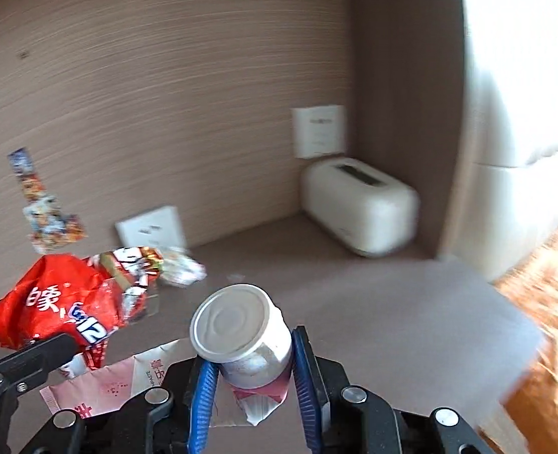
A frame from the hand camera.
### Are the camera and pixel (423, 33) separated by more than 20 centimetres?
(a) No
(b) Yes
b

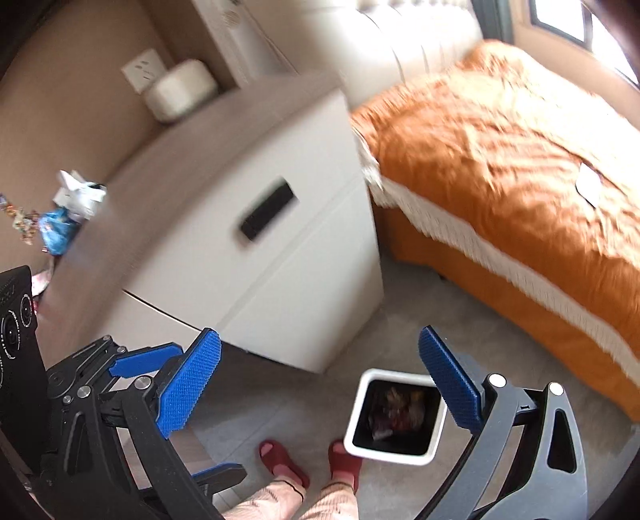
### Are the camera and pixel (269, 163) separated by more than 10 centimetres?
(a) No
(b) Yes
b

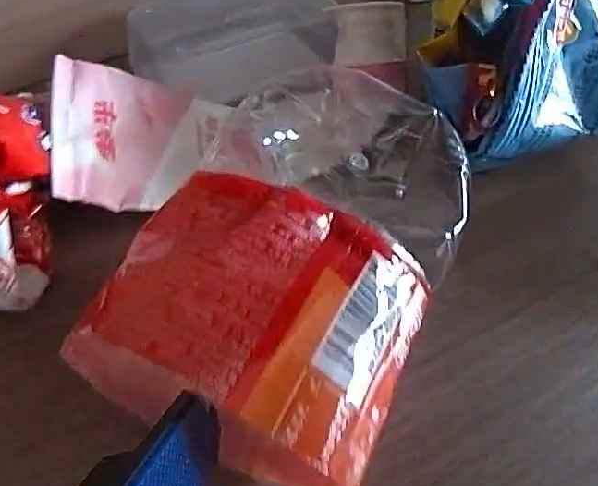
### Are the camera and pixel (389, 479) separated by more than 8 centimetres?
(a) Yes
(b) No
a

